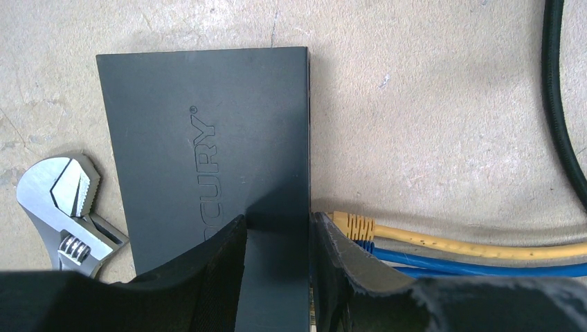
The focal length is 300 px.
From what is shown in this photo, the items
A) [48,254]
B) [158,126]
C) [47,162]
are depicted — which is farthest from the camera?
[48,254]

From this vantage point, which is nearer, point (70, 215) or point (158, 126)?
point (158, 126)

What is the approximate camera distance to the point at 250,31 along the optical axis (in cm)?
15.0

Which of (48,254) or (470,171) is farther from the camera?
(48,254)

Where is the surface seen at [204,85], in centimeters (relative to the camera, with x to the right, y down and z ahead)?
(-4.2, -3.7, 13.3)

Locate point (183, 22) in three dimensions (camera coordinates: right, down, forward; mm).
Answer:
(-60, -76, 152)

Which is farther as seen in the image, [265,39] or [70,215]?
[70,215]

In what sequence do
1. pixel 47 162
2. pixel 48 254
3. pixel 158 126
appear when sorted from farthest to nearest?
pixel 48 254 > pixel 47 162 > pixel 158 126

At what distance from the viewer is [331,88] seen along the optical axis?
15.2 centimetres

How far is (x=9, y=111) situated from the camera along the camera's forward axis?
0.581 ft

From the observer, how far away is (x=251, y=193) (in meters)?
0.144

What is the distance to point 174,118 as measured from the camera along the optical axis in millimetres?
137

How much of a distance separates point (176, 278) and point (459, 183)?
14.6 cm

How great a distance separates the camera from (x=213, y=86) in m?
0.132

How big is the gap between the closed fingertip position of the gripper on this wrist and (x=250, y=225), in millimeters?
17

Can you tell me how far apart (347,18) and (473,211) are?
121mm

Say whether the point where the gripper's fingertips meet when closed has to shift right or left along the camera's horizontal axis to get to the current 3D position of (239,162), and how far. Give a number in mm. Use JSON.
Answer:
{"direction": "left", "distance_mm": 20}

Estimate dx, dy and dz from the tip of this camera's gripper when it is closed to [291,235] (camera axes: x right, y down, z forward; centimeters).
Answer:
(0.4, 0.9, 0.0)

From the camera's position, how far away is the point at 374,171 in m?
0.161

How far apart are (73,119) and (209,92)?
10.2 centimetres

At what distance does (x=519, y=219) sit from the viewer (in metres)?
0.159

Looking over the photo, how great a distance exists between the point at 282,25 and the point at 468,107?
0.102 m

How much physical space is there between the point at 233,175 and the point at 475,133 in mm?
123

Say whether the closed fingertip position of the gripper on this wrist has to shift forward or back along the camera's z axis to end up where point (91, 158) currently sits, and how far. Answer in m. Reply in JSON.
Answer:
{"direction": "forward", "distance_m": 0.031}

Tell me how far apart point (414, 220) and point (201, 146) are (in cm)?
12.0

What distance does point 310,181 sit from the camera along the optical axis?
0.516 feet

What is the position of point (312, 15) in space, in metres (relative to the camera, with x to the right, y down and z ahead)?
(0.007, -0.075, 0.144)
